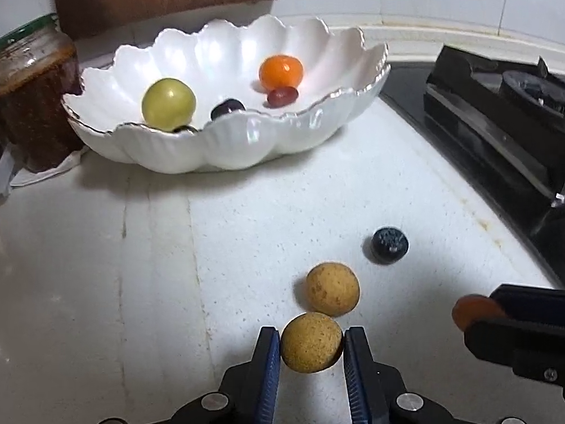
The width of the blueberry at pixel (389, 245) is 2.2 centimeters.
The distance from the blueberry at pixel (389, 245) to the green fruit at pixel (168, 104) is 20.5 centimeters.
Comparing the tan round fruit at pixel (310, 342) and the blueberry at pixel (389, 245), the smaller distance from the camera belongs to the tan round fruit.
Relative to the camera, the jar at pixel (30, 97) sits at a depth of 20.2 centimeters.
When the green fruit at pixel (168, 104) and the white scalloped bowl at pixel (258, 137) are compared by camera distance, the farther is the green fruit.
